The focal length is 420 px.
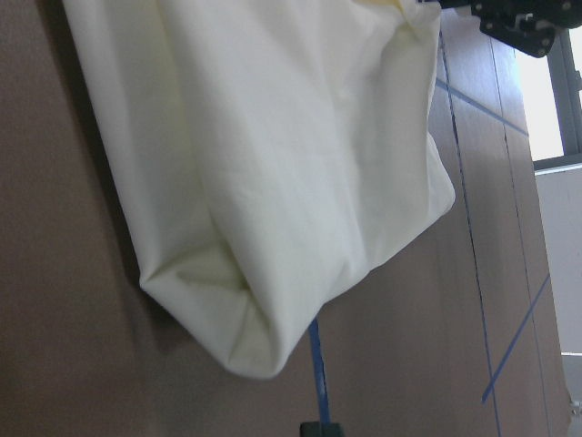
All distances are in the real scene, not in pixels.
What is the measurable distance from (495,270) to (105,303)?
0.633m

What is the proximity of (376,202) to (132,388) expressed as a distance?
0.742 feet

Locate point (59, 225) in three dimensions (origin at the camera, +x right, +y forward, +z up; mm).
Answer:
(-79, 143, -1)

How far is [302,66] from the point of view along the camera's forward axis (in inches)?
10.34

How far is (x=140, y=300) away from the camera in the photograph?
166mm

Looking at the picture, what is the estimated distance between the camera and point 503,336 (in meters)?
0.646

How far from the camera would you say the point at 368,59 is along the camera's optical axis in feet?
1.085

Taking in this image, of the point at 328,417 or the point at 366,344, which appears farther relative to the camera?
the point at 366,344

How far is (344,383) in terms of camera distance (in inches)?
10.68

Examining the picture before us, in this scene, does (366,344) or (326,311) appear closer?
(326,311)

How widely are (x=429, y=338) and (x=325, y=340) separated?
0.596ft

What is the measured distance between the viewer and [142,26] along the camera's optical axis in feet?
0.583

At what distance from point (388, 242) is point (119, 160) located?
0.745ft

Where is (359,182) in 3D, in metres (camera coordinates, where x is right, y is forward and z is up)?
(0.051, 0.318, 0.029)

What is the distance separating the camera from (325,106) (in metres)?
0.277

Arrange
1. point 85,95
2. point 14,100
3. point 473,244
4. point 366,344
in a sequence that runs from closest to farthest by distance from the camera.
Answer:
point 14,100
point 85,95
point 366,344
point 473,244

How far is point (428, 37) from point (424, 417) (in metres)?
0.323

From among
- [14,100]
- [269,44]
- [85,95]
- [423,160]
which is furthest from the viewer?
[423,160]

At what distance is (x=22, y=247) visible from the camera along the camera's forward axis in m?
0.134

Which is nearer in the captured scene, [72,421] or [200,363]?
[72,421]

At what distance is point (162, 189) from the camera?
0.176 meters

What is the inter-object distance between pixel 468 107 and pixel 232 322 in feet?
1.945

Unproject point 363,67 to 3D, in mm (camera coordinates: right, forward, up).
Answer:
(55, 326, 118)
